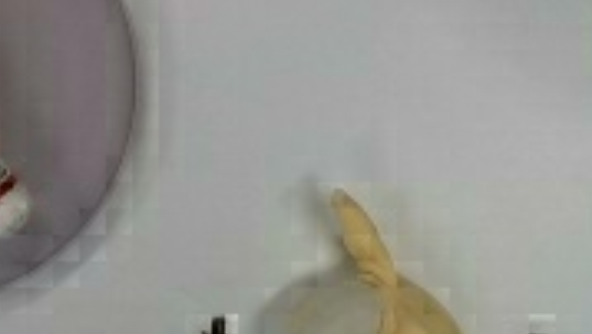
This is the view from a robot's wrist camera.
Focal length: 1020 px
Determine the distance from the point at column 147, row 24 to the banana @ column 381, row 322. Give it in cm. 20.8 cm
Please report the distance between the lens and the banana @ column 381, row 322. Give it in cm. 54.7 cm
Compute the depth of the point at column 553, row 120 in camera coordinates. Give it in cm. 59.3 cm
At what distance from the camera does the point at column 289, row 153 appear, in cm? 57.7 cm
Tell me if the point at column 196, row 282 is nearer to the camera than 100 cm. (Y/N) Y
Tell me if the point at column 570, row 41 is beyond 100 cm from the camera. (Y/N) N
